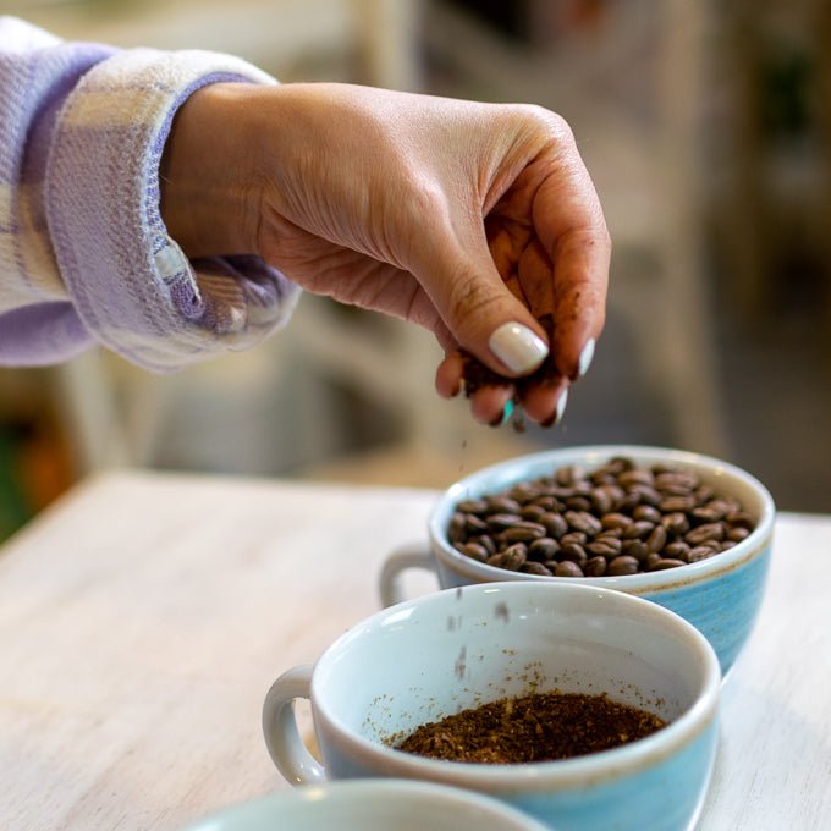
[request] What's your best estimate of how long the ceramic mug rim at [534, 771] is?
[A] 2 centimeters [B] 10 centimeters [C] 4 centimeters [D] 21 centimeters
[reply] [B] 10 centimeters
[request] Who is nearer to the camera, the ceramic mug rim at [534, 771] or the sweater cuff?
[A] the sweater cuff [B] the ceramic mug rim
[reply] [B] the ceramic mug rim
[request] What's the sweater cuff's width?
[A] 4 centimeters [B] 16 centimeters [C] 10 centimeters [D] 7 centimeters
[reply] [C] 10 centimeters
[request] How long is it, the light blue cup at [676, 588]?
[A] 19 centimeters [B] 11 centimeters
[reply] [B] 11 centimeters
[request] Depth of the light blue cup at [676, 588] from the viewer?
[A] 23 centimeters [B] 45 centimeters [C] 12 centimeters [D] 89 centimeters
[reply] [B] 45 centimeters
